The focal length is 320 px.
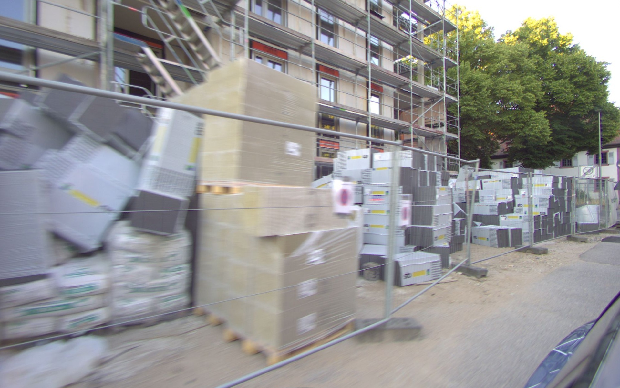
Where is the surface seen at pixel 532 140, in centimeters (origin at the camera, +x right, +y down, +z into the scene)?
(2143, -454, 3032)

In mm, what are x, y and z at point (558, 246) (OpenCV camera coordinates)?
(6843, 1470, 8681)

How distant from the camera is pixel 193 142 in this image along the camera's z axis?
3.92m

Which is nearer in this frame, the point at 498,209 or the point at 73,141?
the point at 73,141

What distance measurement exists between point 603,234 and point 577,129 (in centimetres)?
3010

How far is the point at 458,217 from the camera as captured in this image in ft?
27.8

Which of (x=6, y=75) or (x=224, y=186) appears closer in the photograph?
(x=6, y=75)

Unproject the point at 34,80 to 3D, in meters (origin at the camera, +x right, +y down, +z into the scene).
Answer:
(-1.22, -0.47, 1.44)

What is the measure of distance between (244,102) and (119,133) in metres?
1.90

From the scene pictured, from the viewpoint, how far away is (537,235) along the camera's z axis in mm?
9680

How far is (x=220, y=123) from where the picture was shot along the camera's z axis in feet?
12.4

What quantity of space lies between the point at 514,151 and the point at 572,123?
5.42 meters

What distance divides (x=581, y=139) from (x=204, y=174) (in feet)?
129

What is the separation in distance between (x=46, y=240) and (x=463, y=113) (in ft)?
103

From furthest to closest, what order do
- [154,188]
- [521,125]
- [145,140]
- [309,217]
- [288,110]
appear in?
[521,125]
[145,140]
[288,110]
[154,188]
[309,217]

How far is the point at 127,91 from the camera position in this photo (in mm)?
1695

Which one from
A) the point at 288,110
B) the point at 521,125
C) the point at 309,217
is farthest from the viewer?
the point at 521,125

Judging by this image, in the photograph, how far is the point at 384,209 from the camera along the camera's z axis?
22.9 feet

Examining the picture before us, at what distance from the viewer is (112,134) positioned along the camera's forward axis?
414cm

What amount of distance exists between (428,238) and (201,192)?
4.66 meters

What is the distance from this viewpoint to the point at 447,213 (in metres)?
6.93

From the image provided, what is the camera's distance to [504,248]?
8.51 metres

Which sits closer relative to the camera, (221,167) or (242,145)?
(242,145)
